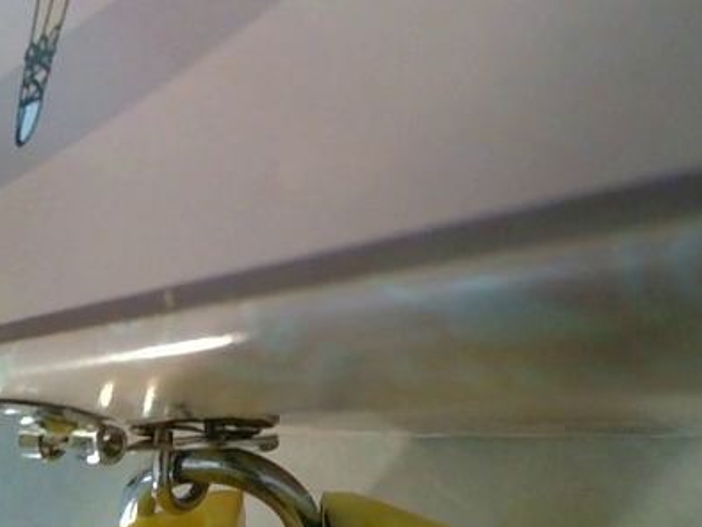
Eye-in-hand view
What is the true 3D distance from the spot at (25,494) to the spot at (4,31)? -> ~17.3 cm.
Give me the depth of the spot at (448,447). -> ~11.9 cm.
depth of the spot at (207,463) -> ~7.6 cm.
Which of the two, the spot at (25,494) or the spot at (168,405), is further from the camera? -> The spot at (25,494).
